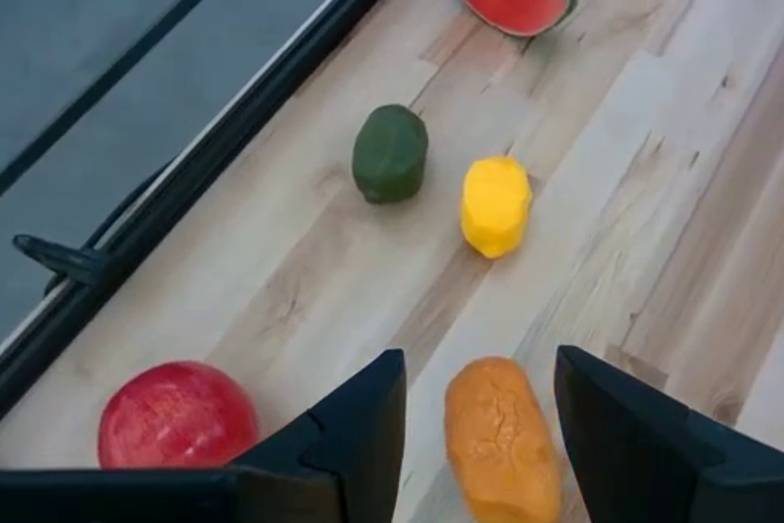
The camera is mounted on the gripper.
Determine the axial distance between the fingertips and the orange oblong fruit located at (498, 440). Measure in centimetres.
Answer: Roughly 12 centimeters ahead of the tips.
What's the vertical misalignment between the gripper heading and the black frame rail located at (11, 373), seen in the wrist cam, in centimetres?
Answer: 12 centimeters down in the tool frame.
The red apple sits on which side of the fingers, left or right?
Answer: Confirmed: left.
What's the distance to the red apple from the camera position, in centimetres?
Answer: It's roughly 26 centimeters from the lens.
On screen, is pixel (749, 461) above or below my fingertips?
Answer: Pixel (749, 461) appears below the fingertips in the shot.
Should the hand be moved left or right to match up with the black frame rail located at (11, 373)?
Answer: Hmm, left.
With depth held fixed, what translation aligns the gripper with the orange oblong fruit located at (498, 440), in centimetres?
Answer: 2 centimeters right and 11 centimeters down.
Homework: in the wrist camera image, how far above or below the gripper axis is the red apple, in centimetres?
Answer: A correction of 10 centimeters down.
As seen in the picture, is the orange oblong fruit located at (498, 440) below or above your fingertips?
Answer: In the picture, the orange oblong fruit located at (498, 440) is below the fingertips.
